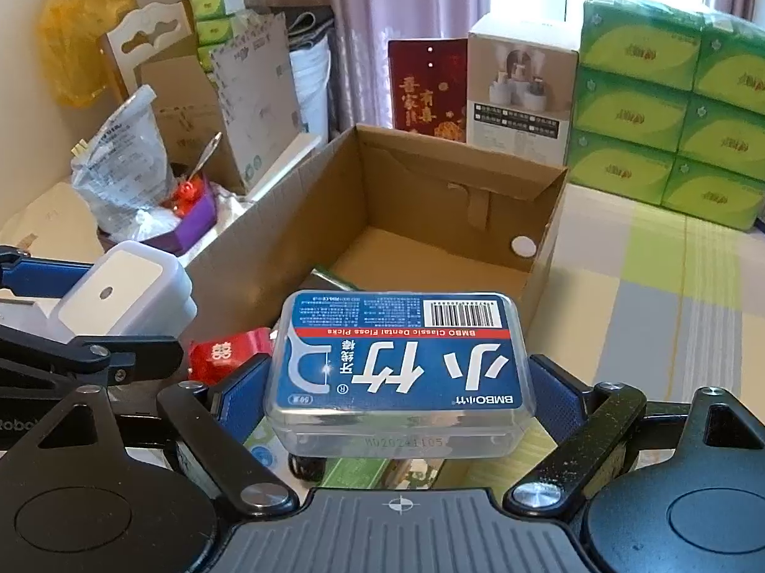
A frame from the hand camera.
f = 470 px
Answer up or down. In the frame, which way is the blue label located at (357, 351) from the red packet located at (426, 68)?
Down
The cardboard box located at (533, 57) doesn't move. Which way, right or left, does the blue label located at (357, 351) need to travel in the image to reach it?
Right
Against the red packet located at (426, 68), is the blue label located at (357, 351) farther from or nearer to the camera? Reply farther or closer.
Closer
